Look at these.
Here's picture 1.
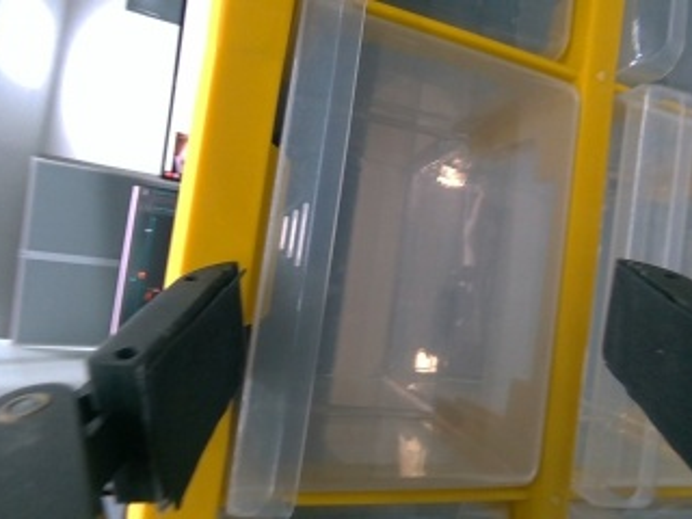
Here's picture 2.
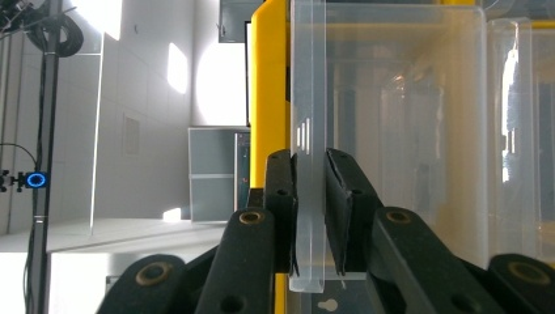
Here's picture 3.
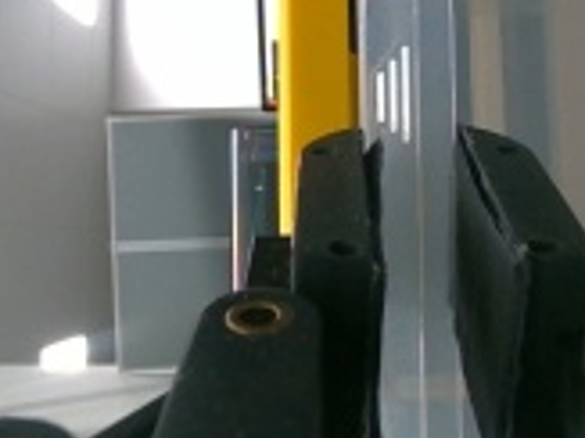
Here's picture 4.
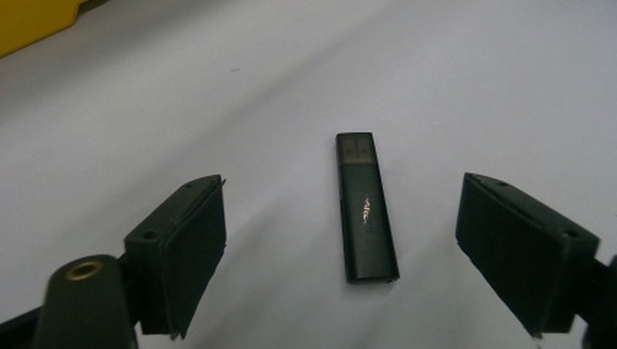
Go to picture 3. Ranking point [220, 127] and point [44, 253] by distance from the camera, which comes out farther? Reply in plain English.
Of point [220, 127] and point [44, 253], the one with the larger depth is point [44, 253].

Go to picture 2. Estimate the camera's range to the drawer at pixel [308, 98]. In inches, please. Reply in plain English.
The camera sees the drawer at pixel [308, 98] at a depth of 3.8 inches.

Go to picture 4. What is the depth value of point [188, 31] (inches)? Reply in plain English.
The camera depth at point [188, 31] is 6.7 inches.

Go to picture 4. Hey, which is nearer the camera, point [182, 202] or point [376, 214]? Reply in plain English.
Point [182, 202] and point [376, 214] differ in depth, and the closer of them is point [182, 202].

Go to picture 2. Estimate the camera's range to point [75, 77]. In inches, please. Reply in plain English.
The distance between the lens and point [75, 77] is 82.0 inches.

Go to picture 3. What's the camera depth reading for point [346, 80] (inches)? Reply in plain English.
The distance from the camera to point [346, 80] is 7.1 inches.

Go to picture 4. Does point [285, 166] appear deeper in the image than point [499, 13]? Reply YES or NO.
NO

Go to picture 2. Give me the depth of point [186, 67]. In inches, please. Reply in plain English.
The range from the camera to point [186, 67] is 151.4 inches.

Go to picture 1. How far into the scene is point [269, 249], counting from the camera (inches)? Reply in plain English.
As far as I can tell, point [269, 249] is 4.0 inches from the camera.

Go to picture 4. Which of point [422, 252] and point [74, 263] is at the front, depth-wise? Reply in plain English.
Comparing point [422, 252] with point [74, 263], the nearer to the camera is point [74, 263].

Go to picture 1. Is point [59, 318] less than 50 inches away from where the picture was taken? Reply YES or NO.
NO

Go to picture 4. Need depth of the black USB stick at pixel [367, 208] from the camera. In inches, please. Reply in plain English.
The black USB stick at pixel [367, 208] lies at roughly 4.7 inches from the camera.

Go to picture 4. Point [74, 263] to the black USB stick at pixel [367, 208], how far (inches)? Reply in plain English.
In the real scene, point [74, 263] and the black USB stick at pixel [367, 208] are separated by 3.5 inches, point to point.

